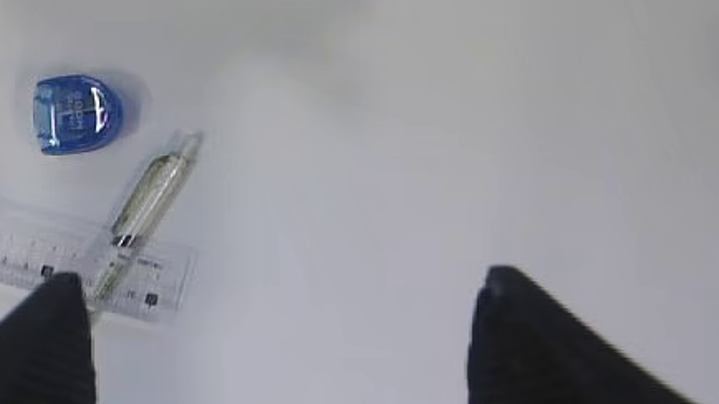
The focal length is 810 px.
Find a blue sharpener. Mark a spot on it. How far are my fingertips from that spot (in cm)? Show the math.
Where the fingertips would meet: pixel (275, 292), depth ≈ 12.1 cm
Blue sharpener: pixel (75, 108), depth ≈ 38.3 cm
Ahead = object depth - fingertip depth = 38.3 - 12.1 = 26.2 cm
Right of the fingertips ≈ -9.7 cm
Down from the fingertips ≈ -3.2 cm
Straight-line distance = sqrt(ahead^2 + right^2 + down^2) = sqrt(26.2^2 + (-9.7)^2 + (-3.2)^2) = 28.1 cm
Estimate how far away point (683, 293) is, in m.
0.39
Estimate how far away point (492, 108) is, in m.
0.40
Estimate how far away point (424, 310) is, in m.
0.39
